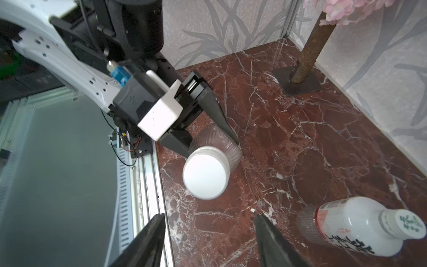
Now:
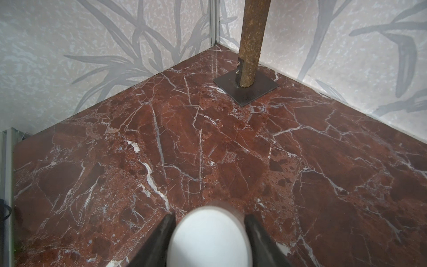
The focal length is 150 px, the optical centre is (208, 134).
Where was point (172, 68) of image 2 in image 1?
[244, 51]
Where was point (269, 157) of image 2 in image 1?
[291, 133]
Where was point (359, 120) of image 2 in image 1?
[371, 133]
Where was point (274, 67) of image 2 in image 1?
[327, 71]
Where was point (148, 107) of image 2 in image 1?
[222, 77]
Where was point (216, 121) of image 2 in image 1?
[265, 100]
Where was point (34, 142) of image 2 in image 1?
hidden
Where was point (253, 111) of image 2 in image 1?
[293, 102]
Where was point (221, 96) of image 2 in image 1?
[274, 84]
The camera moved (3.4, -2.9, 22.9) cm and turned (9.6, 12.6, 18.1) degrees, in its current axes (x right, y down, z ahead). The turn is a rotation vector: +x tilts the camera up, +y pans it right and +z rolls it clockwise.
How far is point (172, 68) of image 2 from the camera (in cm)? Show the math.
In image 1: (244, 51)
Lens distortion: small, but non-square pixels can throw off triangulation
Depth: about 53.4 cm
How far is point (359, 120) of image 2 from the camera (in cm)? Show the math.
In image 1: (371, 133)
Lens distortion: small
Without the rotation = (371, 133) rotated by (-9.6, -12.6, -18.1) degrees = (308, 119)
Parallax in x = 308 - 359 = -51 px
Pixels from centre = 308 - 208 = 100 px
Depth = (focal length * move right - pixels from centre * move ahead) / parallax = (150 * 3.4 - 100 * 22.9) / (-51) = (510 - 2290) / (-51) = -1780 / (-51) = 34.9 cm
